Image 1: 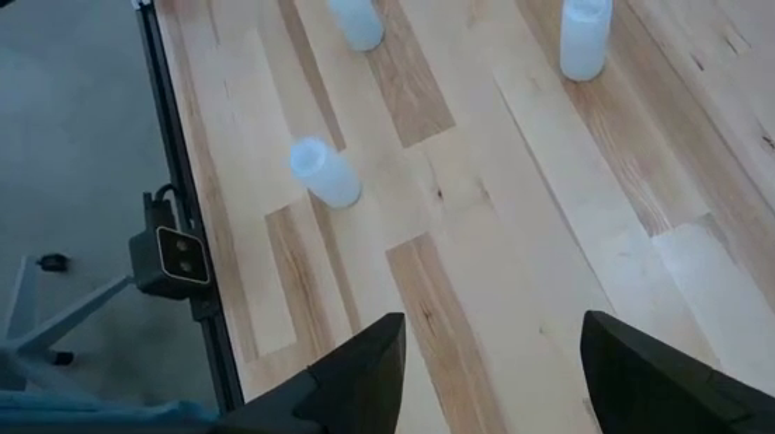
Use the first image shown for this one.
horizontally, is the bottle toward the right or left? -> right
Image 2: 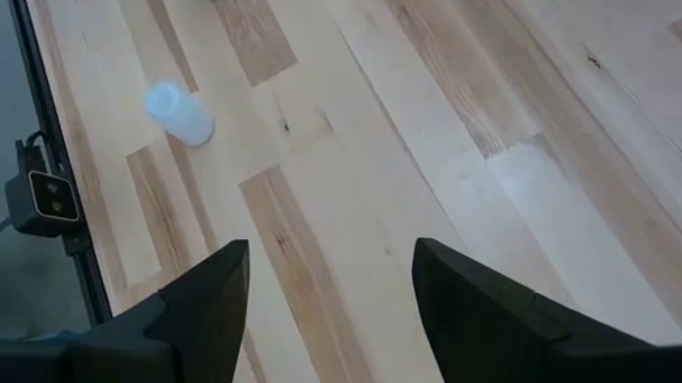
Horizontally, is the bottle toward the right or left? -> left
